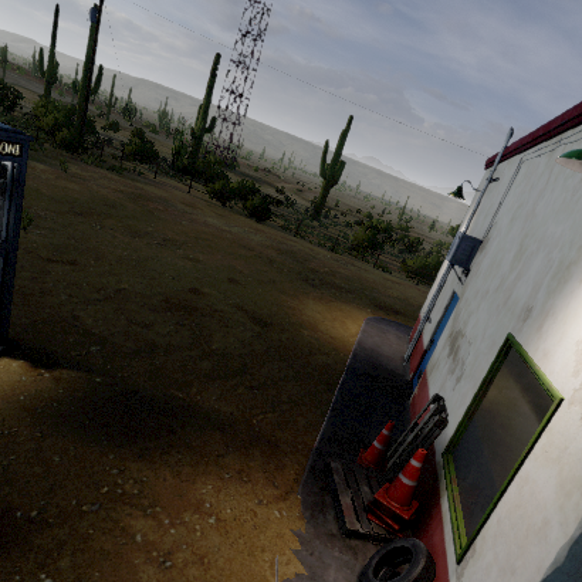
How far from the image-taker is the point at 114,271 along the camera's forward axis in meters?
10.3

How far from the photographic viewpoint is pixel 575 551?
2279mm

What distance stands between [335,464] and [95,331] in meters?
4.31

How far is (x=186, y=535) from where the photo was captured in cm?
395

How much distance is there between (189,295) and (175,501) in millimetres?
6586

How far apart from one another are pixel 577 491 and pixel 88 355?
19.8ft

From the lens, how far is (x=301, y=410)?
22.9 ft

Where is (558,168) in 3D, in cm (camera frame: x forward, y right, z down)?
(565, 317, -142)

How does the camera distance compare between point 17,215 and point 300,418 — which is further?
point 300,418

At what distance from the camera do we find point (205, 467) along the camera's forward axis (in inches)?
192

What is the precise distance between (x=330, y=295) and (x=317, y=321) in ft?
10.3

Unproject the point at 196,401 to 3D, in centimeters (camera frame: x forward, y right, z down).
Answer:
(622, -133, 156)

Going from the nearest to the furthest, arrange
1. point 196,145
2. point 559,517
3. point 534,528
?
point 559,517 < point 534,528 < point 196,145

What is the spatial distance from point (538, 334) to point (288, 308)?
27.3 ft

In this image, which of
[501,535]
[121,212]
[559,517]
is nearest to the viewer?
[559,517]

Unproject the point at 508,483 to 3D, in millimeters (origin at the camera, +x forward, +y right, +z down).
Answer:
(3192, 1592, 1416)

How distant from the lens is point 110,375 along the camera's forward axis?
6150 millimetres

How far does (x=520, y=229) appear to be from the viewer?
6156 mm

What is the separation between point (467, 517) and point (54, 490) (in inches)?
148

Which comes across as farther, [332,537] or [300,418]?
[300,418]

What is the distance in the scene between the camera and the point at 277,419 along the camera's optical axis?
21.4 ft

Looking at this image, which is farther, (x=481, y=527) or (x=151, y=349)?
(x=151, y=349)

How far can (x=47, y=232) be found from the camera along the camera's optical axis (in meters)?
11.3
